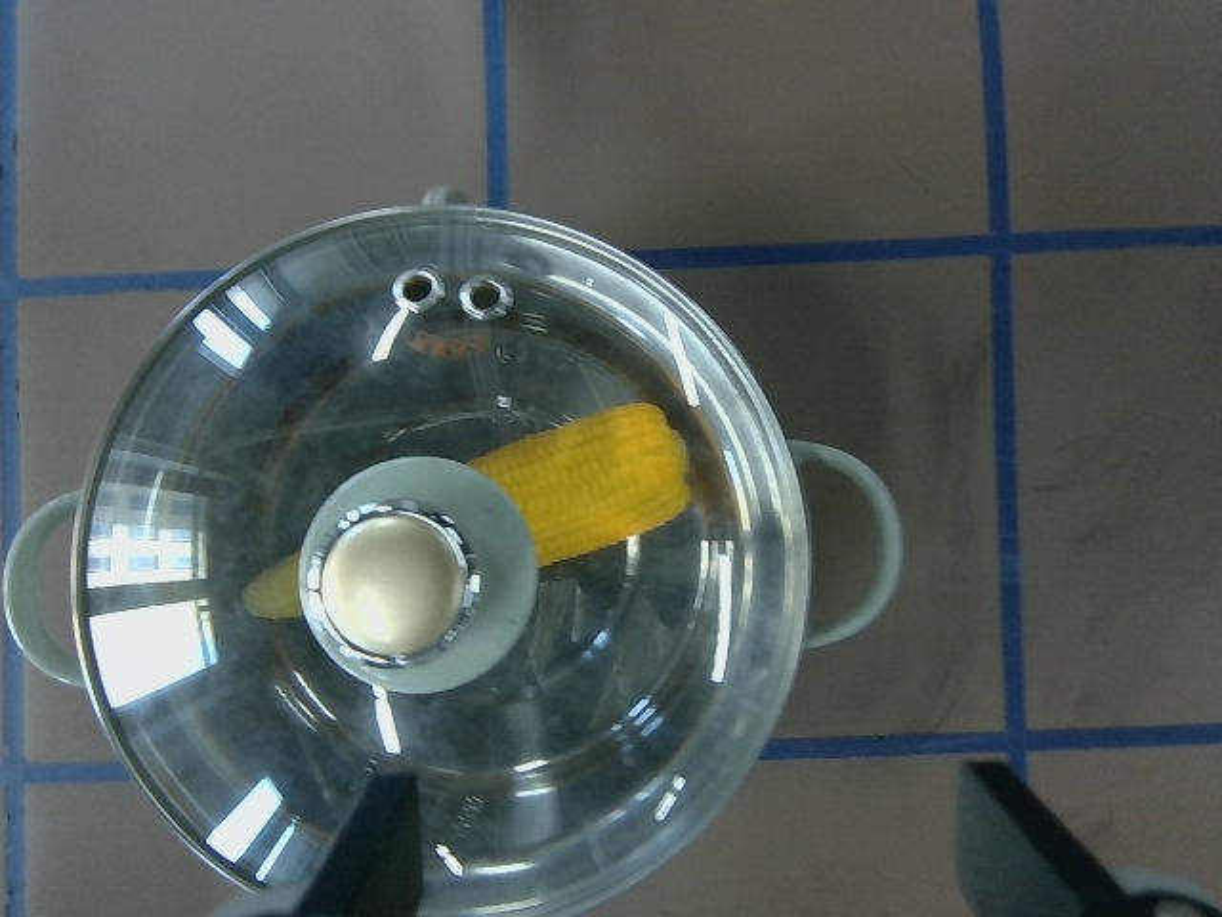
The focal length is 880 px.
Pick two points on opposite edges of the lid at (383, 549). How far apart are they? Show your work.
Physical span ≈ 24.0 cm
Edge pixels: (86, 503), (803, 615)
Apparent span = sqrt((803 - 86)^2 + (615 - 503)^2) = 726 px
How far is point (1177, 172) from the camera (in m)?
0.422
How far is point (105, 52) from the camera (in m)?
0.432
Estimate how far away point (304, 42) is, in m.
0.430
